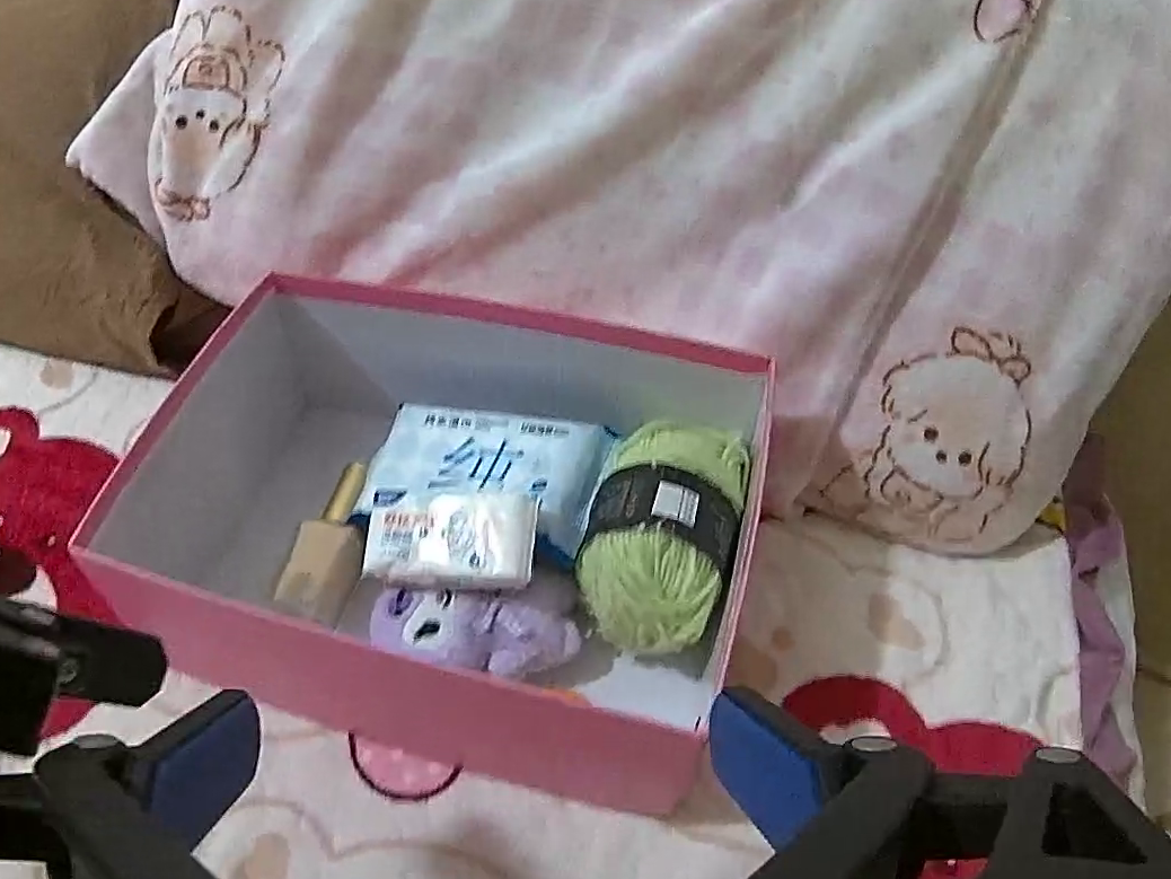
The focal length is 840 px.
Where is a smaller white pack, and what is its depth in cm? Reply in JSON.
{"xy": [451, 541], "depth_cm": 39.3}
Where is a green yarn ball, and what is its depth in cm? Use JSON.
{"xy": [658, 541], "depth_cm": 37.6}
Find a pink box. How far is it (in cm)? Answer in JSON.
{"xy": [378, 679], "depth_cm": 33.2}
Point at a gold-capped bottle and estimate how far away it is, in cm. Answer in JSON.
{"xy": [325, 556], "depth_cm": 42.6}
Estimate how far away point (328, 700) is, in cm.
37.1
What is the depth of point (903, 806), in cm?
7.5
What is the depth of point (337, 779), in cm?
38.6
